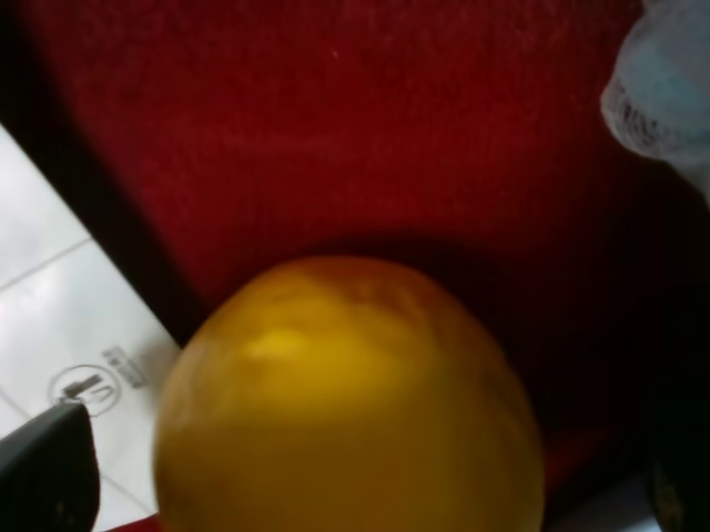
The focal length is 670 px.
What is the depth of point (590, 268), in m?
0.141
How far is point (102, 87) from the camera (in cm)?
12.2
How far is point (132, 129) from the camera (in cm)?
12.6
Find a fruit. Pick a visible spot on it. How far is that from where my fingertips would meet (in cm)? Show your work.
Where the fingertips would meet: pixel (379, 433), depth ≈ 12.4 cm
Fruit: pixel (350, 400), depth ≈ 9.8 cm
Forward = object depth − fingertip depth = 9.8 − 12.4 = -2.6 cm
Right of the fingertips ≈ -0.5 cm
Down from the fingertips ≈ -1.1 cm
Total distance = √(forward² + right² + down²) = √((-2.6)² + (-0.5)² + (-1.1)²) = 2.9 cm
